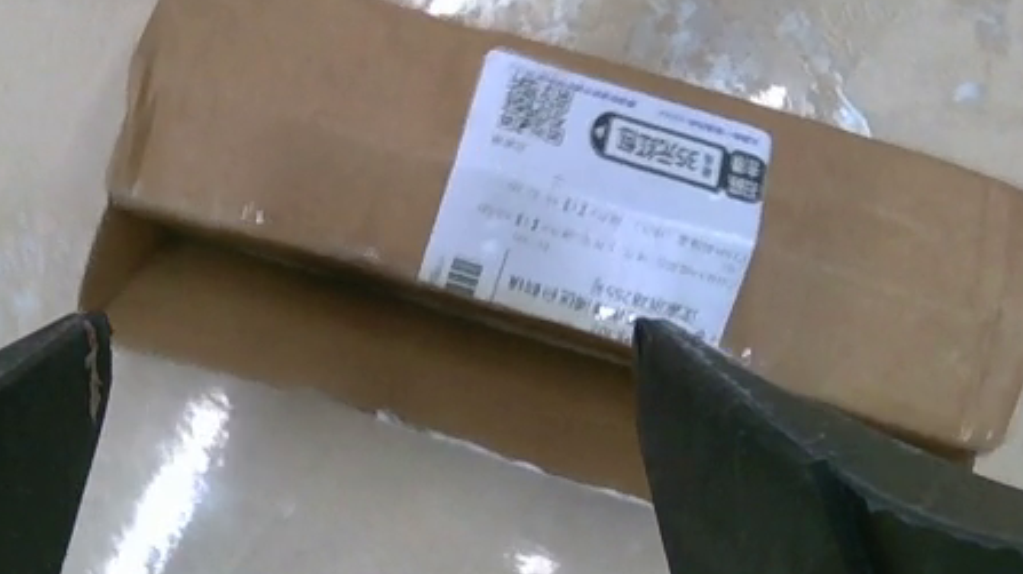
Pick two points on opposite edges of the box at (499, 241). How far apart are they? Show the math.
Actual span ≈ 22.8 cm
Endpoints: (121, 128), (1018, 397)
Span in the image = √((1018 - 121)² + (397 - 128)²) = 936 px
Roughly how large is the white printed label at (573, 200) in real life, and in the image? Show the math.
Actual span ≈ 7.6 cm
Endpoints: (455, 164), (752, 255)
Span in the image = √((752 - 455)² + (255 - 164)²) = 311 px
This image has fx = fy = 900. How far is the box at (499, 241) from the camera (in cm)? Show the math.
Distance from the camera = focal length · actual span / span in the image = 900 · 22.8 / 936 = 21.9 cm
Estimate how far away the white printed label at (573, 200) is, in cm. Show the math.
Distance from the camera = focal length · actual span / span in the image = 900 · 7.6 / 311 = 22.0 cm
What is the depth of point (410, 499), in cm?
28.3
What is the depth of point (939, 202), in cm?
22.3
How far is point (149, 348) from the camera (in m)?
0.226
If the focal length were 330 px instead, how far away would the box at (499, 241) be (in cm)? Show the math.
Distance from the camera = focal length · actual span / span in the image = 330 · 22.8 / 936 = 8.0 cm
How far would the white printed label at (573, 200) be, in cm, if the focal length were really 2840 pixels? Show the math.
Distance from the camera = focal length · actual span / span in the image = 2840 · 7.6 / 311 = 69.4 cm
